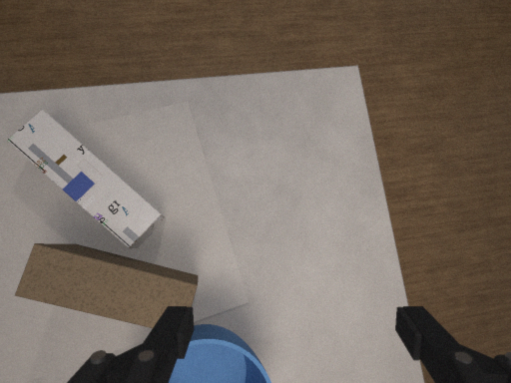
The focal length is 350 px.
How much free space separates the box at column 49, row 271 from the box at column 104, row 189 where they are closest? roughly 1.2 centimetres
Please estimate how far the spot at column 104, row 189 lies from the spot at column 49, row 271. roughly 9.2 centimetres
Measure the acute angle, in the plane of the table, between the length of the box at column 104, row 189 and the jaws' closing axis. roughly 41 deg
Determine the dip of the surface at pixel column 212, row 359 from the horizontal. roughly 0 deg
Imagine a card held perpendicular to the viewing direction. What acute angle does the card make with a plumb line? roughly 77 deg
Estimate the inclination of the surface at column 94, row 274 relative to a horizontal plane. roughly 0 deg
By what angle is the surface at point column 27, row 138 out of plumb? roughly 90 deg
